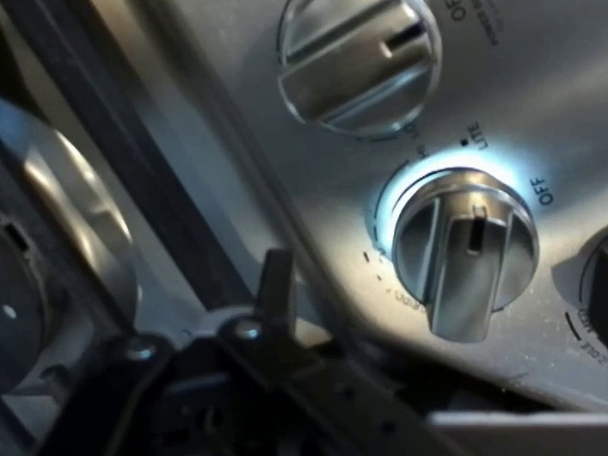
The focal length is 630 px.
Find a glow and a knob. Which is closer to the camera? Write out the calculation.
Glow: at (459, 158), depth ≈ 19.5 cm
Knob: at (359, 31), depth ≈ 14.8 cm
Comparison: 14.8 < 19.5
Closer: knob
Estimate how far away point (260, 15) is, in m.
0.189
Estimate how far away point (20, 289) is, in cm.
25.1
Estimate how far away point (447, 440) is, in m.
0.082
